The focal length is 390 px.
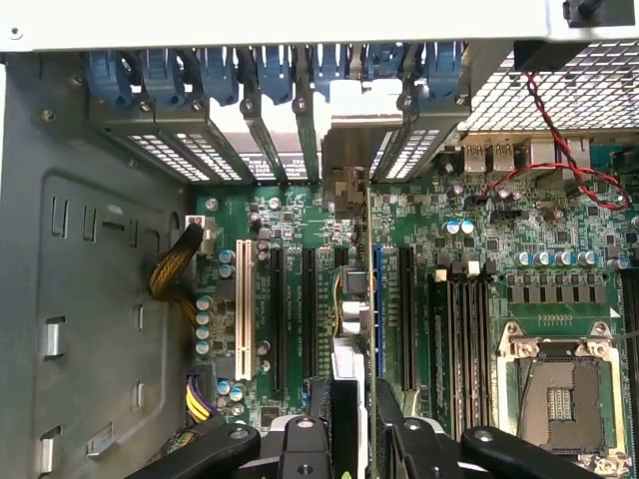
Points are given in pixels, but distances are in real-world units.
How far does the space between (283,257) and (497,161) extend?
0.15 metres

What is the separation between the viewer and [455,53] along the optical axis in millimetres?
136

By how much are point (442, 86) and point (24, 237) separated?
0.15 meters

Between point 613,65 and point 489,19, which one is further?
point 613,65

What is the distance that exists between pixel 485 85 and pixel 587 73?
3.9 cm

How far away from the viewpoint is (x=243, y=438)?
0.10 metres

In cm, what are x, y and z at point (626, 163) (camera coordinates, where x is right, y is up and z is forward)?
(20.0, 5.3, 25.2)

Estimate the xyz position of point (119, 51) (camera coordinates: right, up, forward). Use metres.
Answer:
(-0.072, 0.069, 0.139)

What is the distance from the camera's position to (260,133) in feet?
0.56

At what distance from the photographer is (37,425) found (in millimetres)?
128

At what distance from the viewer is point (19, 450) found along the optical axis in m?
0.12

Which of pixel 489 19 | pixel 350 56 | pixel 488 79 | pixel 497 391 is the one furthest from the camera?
pixel 497 391

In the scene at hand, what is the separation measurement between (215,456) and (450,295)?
0.627 ft

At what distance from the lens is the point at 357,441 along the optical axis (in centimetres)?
12.3

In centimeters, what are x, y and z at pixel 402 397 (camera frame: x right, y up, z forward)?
(5.3, -9.7, 24.6)

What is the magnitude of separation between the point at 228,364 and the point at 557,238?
0.749 ft

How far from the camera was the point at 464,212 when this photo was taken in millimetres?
258

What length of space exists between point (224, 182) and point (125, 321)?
0.11 meters

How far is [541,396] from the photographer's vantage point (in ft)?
0.80

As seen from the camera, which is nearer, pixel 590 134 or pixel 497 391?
pixel 590 134

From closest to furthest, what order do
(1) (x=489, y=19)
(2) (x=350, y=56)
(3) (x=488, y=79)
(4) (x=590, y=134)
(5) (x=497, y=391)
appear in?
1. (1) (x=489, y=19)
2. (2) (x=350, y=56)
3. (3) (x=488, y=79)
4. (4) (x=590, y=134)
5. (5) (x=497, y=391)

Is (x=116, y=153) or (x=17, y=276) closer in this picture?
(x=17, y=276)

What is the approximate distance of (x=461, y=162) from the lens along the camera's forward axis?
249 millimetres
